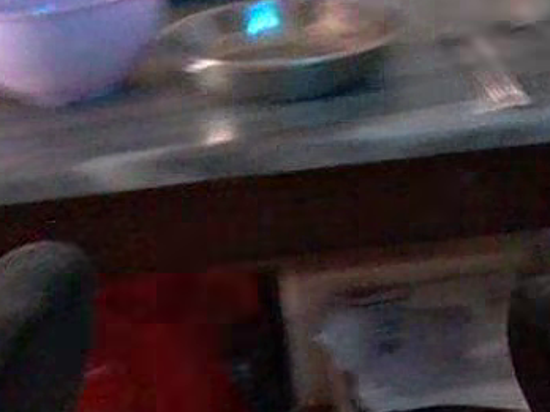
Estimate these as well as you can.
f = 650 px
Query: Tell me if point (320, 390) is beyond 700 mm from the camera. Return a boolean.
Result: true
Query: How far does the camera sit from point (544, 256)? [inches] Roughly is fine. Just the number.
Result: 37
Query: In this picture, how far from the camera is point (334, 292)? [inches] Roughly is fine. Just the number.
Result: 36
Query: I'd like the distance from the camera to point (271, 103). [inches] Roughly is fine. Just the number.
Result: 14
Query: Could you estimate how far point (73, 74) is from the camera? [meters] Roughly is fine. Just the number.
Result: 0.37
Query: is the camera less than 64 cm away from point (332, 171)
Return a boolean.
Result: true
